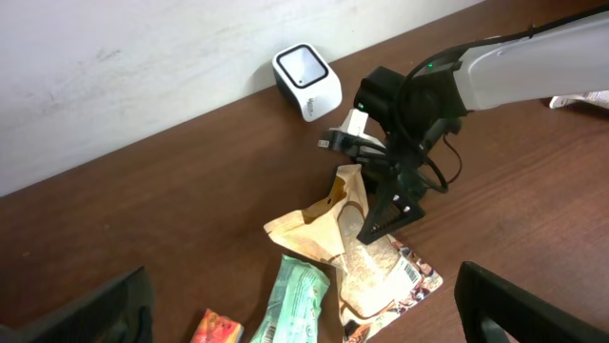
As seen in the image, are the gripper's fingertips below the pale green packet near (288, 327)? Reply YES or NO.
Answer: NO.
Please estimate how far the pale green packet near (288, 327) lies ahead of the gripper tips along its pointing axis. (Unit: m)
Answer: Only counting the approach direction, the pale green packet is forward of the fingertip plane by 0.165 m.
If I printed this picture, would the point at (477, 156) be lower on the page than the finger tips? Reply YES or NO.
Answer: NO.
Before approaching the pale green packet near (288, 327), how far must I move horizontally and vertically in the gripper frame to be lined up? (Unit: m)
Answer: In the gripper's own frame, pointing the fingers straight at the pale green packet near (288, 327) calls for a shift of 0.018 m to the left and 0.239 m down.
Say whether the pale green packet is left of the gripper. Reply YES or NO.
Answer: YES.
